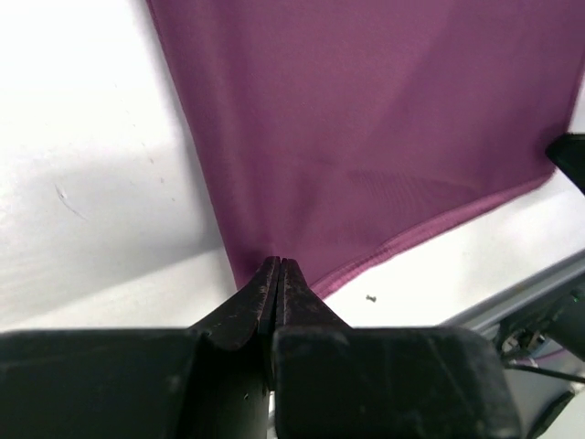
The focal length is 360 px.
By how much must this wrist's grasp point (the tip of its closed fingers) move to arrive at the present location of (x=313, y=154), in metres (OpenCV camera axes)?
(0.014, -0.047, 0.006)

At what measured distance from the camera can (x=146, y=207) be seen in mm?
132

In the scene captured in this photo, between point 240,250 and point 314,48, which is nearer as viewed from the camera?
point 314,48

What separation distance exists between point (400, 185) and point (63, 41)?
0.156 meters

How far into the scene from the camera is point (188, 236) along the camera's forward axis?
0.479 feet

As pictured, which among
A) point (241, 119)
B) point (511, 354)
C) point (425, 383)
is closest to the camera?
point (425, 383)

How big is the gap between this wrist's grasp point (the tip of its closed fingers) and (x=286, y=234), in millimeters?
23

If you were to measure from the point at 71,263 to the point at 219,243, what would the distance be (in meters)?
0.056

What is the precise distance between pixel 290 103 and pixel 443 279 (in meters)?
0.191

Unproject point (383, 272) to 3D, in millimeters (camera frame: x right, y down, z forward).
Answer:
(56, 30, 226)

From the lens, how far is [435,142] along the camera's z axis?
189 millimetres

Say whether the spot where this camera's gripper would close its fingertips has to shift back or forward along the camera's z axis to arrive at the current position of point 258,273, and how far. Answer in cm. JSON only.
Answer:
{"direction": "back", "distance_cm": 2.9}

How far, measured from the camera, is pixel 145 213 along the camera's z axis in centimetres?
13.3

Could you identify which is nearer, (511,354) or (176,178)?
(176,178)

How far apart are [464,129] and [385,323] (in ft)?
0.464

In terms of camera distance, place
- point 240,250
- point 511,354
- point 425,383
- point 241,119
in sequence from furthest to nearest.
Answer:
point 511,354 → point 240,250 → point 241,119 → point 425,383

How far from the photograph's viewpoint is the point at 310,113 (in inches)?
5.71

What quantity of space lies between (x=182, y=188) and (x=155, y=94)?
35mm

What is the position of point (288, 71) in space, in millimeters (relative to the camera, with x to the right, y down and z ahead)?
(-2, -57, 132)

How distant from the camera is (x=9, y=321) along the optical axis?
128mm

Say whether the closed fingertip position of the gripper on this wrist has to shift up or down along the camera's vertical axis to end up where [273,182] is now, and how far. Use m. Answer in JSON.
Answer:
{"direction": "up", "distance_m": 0.034}

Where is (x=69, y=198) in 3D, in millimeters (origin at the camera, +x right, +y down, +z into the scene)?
(-75, -9, 118)

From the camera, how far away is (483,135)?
0.204 m

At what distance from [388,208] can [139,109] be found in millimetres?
133

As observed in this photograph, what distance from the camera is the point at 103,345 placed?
0.106 feet

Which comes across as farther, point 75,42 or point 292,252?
point 292,252

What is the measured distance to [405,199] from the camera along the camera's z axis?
19.9 centimetres
